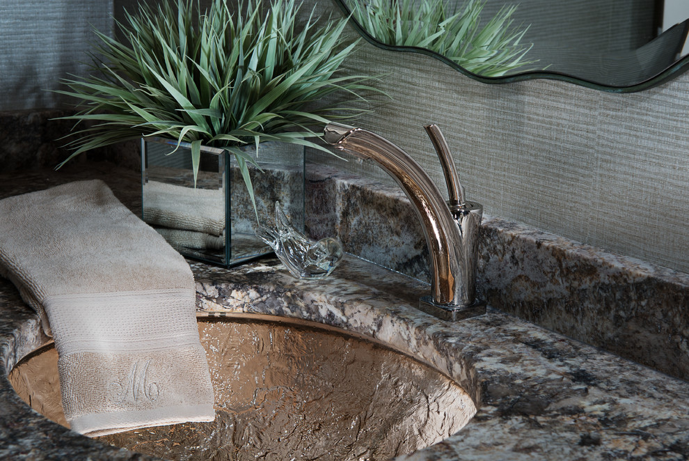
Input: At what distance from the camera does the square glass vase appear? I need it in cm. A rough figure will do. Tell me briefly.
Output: The camera is separated from the square glass vase by 108 centimeters.
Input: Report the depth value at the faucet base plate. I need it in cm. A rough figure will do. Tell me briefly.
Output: The depth of the faucet base plate is 100 centimeters.
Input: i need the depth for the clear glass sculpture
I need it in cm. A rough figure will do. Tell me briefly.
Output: From where the picture was taken, the clear glass sculpture is about 111 centimeters away.
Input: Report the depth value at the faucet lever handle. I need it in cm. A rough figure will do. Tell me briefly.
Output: From the viewpoint of this photo, the faucet lever handle is 98 centimeters away.
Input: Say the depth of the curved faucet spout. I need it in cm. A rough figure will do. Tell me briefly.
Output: Looking through the camera, the curved faucet spout is about 98 centimeters away.
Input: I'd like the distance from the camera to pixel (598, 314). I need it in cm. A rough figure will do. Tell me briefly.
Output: Pixel (598, 314) has a depth from the camera of 94 centimeters.
